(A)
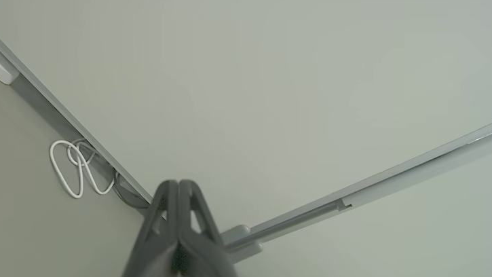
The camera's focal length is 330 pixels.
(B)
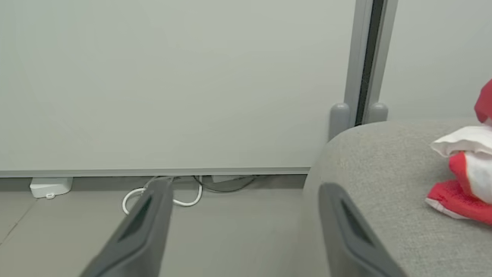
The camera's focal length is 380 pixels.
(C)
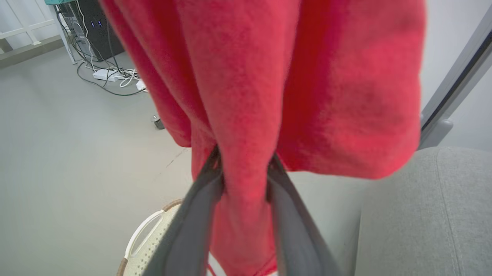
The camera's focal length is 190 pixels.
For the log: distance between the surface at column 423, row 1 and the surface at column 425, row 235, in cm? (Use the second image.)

51.5

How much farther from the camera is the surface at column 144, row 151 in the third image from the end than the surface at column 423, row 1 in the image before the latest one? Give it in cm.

12.3

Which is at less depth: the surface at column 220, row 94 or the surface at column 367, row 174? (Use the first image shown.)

surface at column 220, row 94

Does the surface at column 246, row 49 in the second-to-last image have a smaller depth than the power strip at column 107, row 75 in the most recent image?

Yes.

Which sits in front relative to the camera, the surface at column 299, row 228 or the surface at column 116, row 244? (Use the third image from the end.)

surface at column 116, row 244

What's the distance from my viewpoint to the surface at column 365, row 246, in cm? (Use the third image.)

36.1

